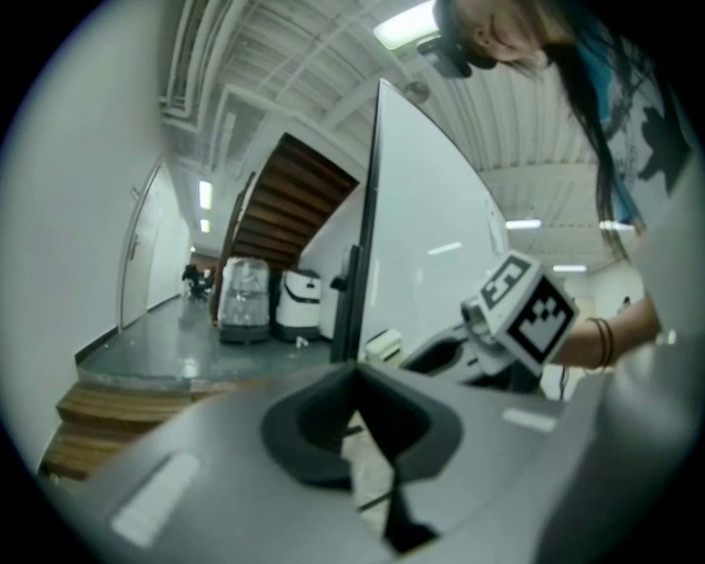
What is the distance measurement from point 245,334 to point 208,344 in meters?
0.48

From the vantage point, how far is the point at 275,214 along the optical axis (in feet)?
7.87

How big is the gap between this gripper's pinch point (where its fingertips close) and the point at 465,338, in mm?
120

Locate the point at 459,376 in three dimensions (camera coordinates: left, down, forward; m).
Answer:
(-0.096, 0.086, 0.124)

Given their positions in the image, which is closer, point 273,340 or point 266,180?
point 266,180

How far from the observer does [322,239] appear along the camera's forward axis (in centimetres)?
287.3

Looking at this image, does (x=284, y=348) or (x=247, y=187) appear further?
(x=247, y=187)

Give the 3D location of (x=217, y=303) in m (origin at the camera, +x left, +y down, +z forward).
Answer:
(2.231, 0.362, 2.258)

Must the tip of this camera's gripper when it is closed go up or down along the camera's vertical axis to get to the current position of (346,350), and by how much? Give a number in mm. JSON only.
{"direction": "down", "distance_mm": 48}

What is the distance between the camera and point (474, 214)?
1.764 ft

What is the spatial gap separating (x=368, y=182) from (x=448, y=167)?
397 mm

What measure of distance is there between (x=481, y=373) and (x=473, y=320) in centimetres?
5.8

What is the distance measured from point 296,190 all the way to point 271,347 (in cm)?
221.2

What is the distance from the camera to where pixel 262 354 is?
168.6cm

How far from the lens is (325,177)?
2.18m

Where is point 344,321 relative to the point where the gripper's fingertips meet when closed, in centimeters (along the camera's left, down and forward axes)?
(2.2, 0.4, 12.7)

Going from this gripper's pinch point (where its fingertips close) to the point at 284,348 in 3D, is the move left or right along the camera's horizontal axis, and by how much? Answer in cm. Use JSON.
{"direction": "left", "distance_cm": 91.1}

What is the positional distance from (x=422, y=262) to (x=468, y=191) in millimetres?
475

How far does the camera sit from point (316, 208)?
2.53 meters

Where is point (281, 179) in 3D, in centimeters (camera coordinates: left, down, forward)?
(101.8, -144.0, 200.7)

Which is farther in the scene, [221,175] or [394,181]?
[221,175]

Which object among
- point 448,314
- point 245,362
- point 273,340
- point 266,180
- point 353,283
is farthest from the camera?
point 273,340

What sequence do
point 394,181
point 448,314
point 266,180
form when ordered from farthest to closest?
point 266,180 > point 448,314 > point 394,181

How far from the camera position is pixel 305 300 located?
2394mm

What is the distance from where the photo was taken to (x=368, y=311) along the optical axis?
262 millimetres

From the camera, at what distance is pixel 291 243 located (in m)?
3.06

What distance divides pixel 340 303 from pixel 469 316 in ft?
0.55
